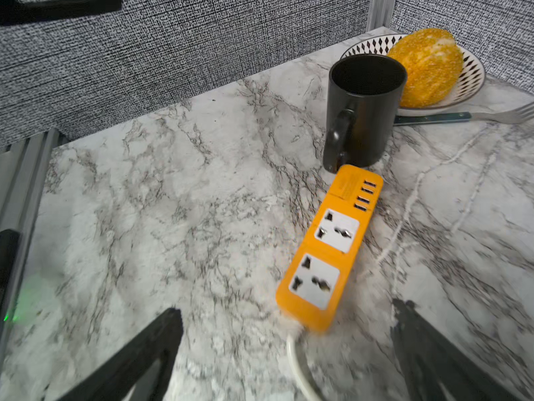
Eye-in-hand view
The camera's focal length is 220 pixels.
the mug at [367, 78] relative to gripper: Right: 3.5 inches / up: 3.3 inches / forward: 9.0 inches
sideways alignment to the power strip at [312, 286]: Right: 0.7 inches
end effector to the power strip axial: 2.7 inches
